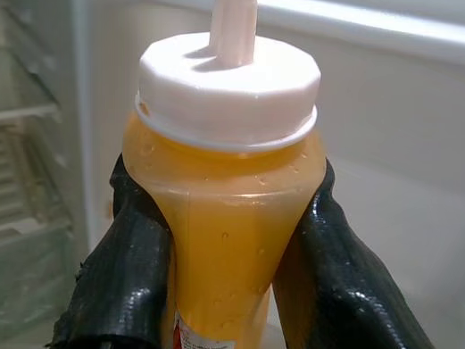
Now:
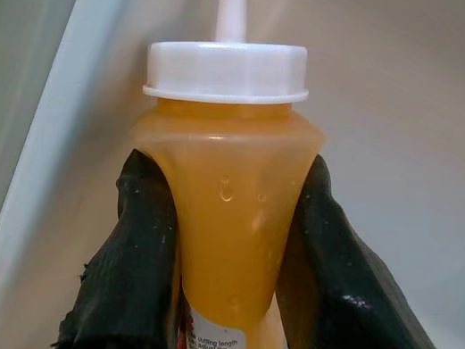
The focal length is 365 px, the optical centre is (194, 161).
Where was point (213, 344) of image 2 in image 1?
moved
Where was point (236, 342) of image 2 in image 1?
moved
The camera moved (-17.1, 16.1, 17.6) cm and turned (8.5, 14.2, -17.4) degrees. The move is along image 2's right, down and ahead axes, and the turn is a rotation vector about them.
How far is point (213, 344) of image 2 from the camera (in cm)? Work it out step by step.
In image 1: it moved, so can't triangulate
Depth ~ 8.1 cm
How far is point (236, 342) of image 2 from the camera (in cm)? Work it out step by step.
In image 1: it moved, so can't triangulate
Depth ~ 8.1 cm
